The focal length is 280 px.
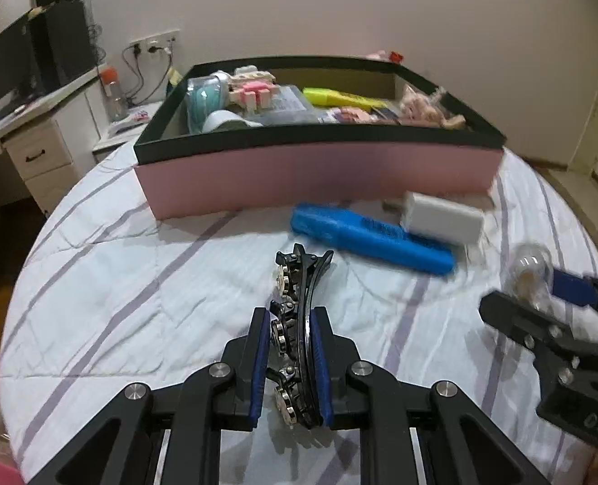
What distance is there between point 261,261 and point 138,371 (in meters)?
0.09

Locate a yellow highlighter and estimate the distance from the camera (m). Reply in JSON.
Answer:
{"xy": [341, 98], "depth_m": 0.287}

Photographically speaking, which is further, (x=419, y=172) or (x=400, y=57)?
(x=400, y=57)

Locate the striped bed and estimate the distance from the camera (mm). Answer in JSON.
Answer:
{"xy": [135, 272], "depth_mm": 144}

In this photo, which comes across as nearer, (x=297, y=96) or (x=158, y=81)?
(x=297, y=96)

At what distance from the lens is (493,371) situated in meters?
0.11

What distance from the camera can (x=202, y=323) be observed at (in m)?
0.13

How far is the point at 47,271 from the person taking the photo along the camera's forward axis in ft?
0.45

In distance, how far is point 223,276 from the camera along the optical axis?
0.477 ft

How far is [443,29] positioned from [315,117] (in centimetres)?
147.5

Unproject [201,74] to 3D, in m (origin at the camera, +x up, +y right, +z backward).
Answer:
(0.211, -0.119, -0.287)

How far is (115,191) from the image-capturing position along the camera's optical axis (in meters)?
0.20

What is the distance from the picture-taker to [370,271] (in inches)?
5.94

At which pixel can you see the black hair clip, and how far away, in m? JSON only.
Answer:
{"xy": [300, 308], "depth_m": 0.113}

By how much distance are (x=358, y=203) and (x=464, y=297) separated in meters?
0.09

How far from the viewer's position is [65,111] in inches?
24.56

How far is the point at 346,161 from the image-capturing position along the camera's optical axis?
16.9cm

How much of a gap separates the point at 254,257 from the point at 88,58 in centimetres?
129.8

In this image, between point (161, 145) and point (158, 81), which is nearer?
point (161, 145)

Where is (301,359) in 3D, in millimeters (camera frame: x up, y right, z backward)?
(-44, 1, -98)
